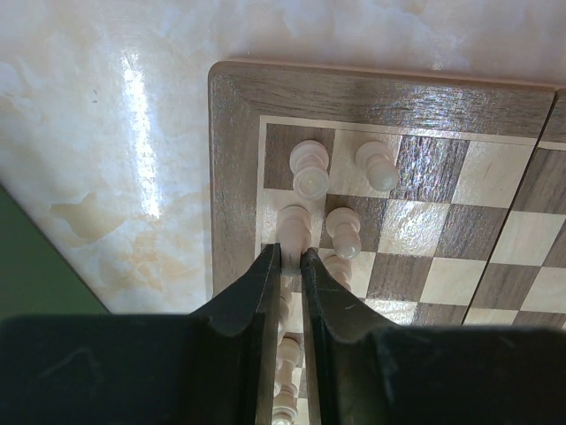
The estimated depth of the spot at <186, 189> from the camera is 192 mm.
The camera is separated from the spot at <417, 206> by 165 mm.
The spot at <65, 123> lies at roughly 177 mm from the camera.
